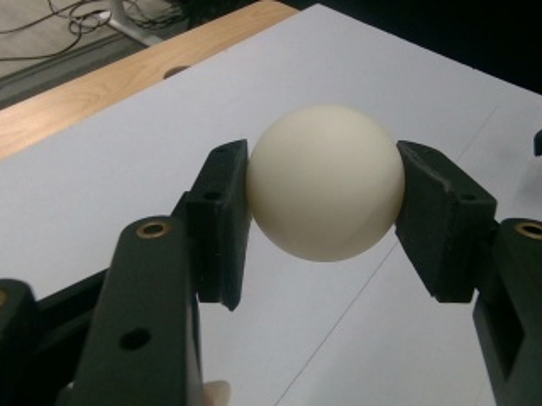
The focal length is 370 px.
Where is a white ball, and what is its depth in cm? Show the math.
Location: (326, 181)
Edges: (248, 183), (403, 183)
Size in pixels = 403 − 248 = 155 px
Physical size ≈ 4.3 cm
Depth = focal length × physical size ÷ size in pixels = 370 × 4.3 ÷ 155 = 10.3 cm
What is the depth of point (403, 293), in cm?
25.9
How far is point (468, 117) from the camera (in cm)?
40.5
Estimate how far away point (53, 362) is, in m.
0.06
